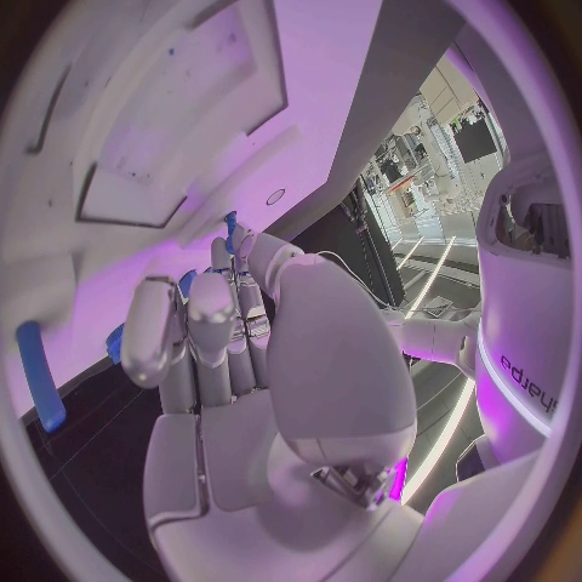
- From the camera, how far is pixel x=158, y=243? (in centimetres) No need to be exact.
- 9 centimetres.
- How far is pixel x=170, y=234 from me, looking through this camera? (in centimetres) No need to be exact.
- 9 centimetres.
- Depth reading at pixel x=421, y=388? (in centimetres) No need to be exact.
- 224 centimetres.
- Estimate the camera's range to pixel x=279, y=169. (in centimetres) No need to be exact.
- 12 centimetres.
